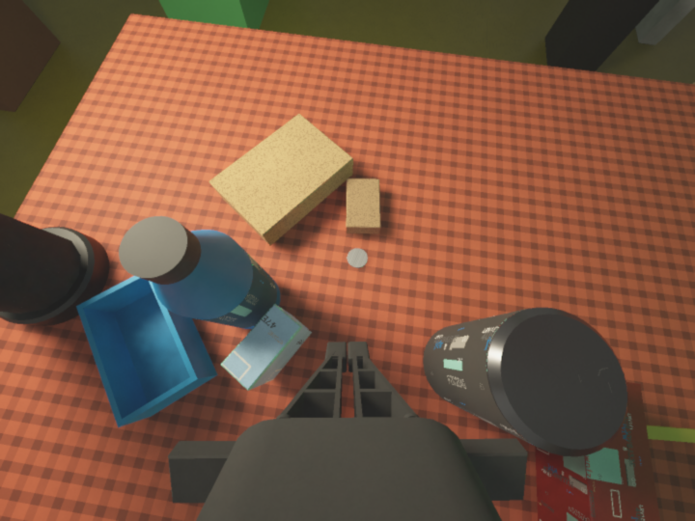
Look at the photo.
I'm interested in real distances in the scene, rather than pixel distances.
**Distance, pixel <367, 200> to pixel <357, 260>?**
about 6.1 cm

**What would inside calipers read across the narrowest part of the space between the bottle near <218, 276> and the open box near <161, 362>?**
about 2.6 cm

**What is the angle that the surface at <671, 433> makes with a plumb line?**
about 89 degrees

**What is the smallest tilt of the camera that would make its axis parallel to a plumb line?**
about 18 degrees

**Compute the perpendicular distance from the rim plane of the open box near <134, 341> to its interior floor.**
about 3.1 cm

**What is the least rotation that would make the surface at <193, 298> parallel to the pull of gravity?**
about 27 degrees

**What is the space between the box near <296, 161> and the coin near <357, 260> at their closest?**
about 6.0 cm

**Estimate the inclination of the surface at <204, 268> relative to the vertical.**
about 27 degrees

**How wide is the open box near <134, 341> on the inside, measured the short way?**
about 5.1 cm

